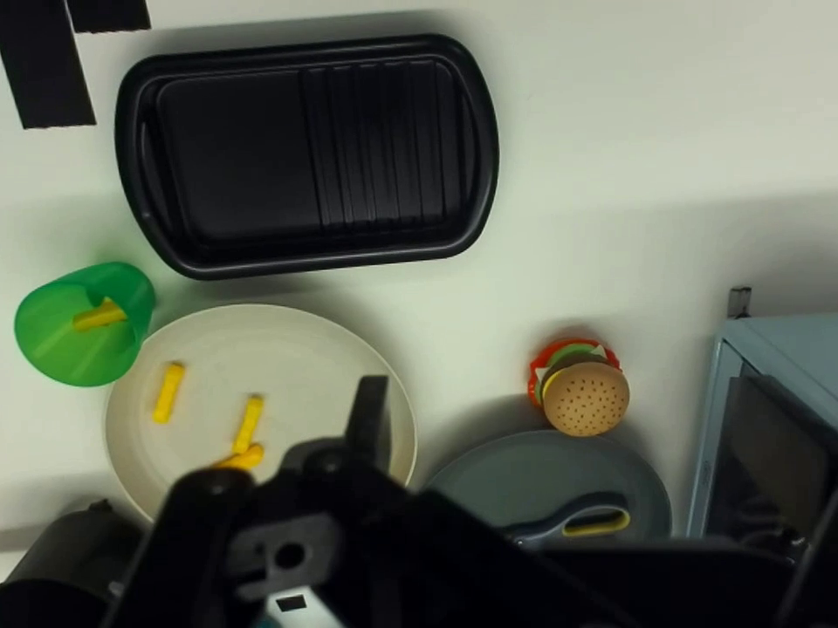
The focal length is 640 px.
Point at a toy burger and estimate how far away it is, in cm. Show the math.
Position in the image: (578, 389)
Edge pixels: (528, 387), (628, 387)
Apparent span = 628 − 528 = 100 px
Real span ≈ 8.2 cm
Depth = focal length × real span / apparent span = 640 × 8.2 / 100 = 52.5 cm
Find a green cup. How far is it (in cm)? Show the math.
Position in the image: (85, 358)
Edge pixels: (71, 273), (107, 382)
Apparent span = √((107 − 71)² + (382 − 273)²) = 115 px
Real span ≈ 7.8 cm
Depth = focal length × real span / apparent span = 640 × 7.8 / 115 = 43.4 cm
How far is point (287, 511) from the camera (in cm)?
11.1
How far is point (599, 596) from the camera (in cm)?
7.8
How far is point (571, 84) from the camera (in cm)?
45.2
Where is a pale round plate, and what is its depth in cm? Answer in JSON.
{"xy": [271, 351], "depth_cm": 51.7}
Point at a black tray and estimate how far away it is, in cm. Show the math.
Position in the image: (306, 151)
Edge pixels: (121, 173), (496, 143)
Apparent span = √((496 − 121)² + (173 − 143)²) = 376 px
Real span ≈ 25.5 cm
Depth = focal length × real span / apparent span = 640 × 25.5 / 376 = 43.4 cm
